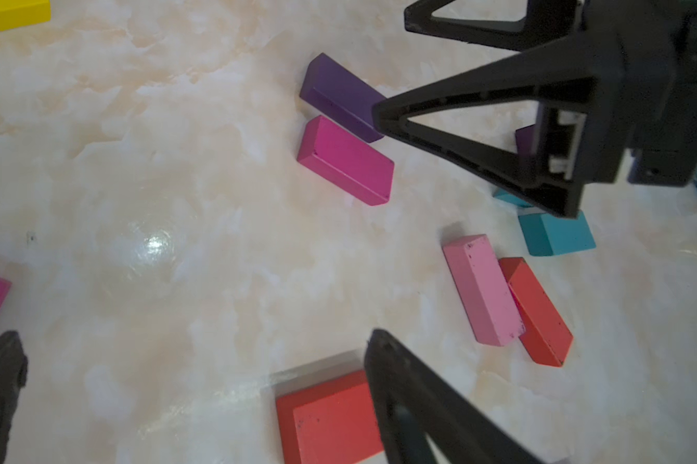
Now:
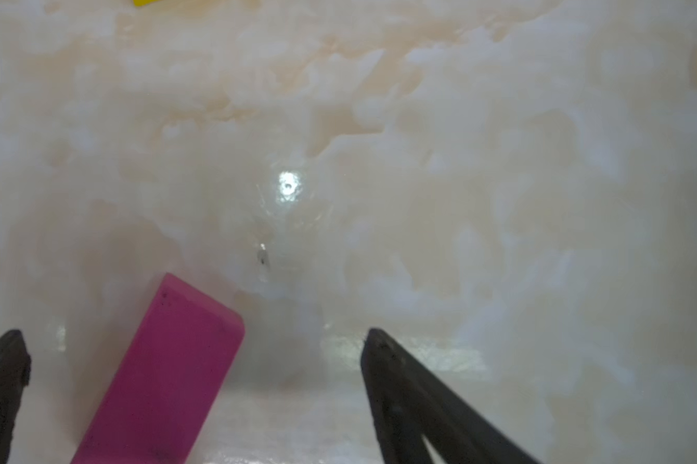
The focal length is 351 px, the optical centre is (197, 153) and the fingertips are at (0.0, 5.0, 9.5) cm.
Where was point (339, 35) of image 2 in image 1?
[91, 75]
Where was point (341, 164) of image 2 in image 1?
[93, 162]
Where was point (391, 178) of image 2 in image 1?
[129, 170]
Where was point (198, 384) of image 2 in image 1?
out of view
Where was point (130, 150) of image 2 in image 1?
out of view
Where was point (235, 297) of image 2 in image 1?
[7, 268]
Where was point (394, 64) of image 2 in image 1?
[128, 95]
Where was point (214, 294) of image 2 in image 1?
out of view
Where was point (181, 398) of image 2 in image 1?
out of view
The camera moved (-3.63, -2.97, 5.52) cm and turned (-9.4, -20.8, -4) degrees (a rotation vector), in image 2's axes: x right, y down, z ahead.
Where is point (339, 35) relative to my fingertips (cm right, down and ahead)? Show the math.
In image 1: (91, 75)
Lens distortion: small
Without the rotation = (91, 75) rotated by (9.4, 20.8, 4) degrees = (227, 13)
Disparity in x = 227 - 339 = -112 px
Pixels from centre = 227 - 197 = 30 px
Depth = (focal length * move right - pixels from centre * move ahead) / disparity = (351 * (-3.63) - 30 * 5.52) / (-112) = (-1274.13 - 165.6) / (-112) = -1439.73 / (-112) = 12.9 cm
Right of the camera ~ 5.3 cm
Down from the camera ~ -4.1 cm
From the fingertips = (right, down, depth) - fingertips = (5.3, -4.1, 12.9) - (0.0, 5.0, 9.5) = (5.3, -9.1, 3.4) cm
Between the fingers? no
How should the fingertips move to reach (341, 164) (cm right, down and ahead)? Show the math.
In image 1: (93, 162)
Lens distortion: small
Without the rotation = (93, 162) rotated by (9.4, 20.8, 4) degrees = (225, 102)
Disparity in x = 225 - 341 = -116 px
Pixels from centre = 225 - 197 = 28 px
Depth = (focal length * move right - pixels from centre * move ahead) / disparity = (351 * (-3.63) - 28 * 5.52) / (-116) = (-1274.13 - 154.56) / (-116) = -1428.69 / (-116) = 12.3 cm
Right of the camera = (x - centre x) * depth / focal length = (341 - 197) * 12.3 / 351 = 5.0 cm
Down from the camera = (y - centre y) * depth / focal length = (164 - 153) * 12.3 / 351 = 0.4 cm
From the fingertips = (right, down, depth) - fingertips = (5.0, 0.4, 12.3) - (0.0, 5.0, 9.5) = (5.0, -4.6, 2.8) cm
Between the fingers? no
